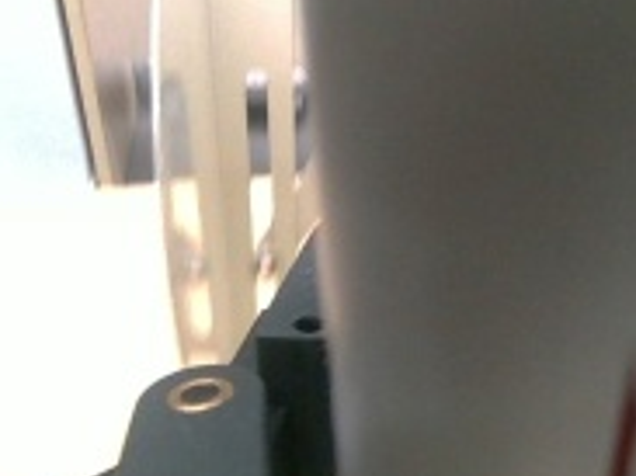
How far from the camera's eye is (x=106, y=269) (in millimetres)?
352

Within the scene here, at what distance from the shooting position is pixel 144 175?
168.9 centimetres

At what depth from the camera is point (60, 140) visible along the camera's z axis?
141.4cm

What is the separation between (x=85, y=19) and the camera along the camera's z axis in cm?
141.9

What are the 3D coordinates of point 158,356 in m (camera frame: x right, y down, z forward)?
(-0.057, 0.044, 0.300)

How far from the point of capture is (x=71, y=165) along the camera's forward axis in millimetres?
1439

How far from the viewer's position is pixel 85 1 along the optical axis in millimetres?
1443

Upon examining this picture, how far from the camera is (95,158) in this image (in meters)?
1.448

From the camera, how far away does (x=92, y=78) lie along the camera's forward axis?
1415 mm

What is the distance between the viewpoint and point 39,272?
1.155ft
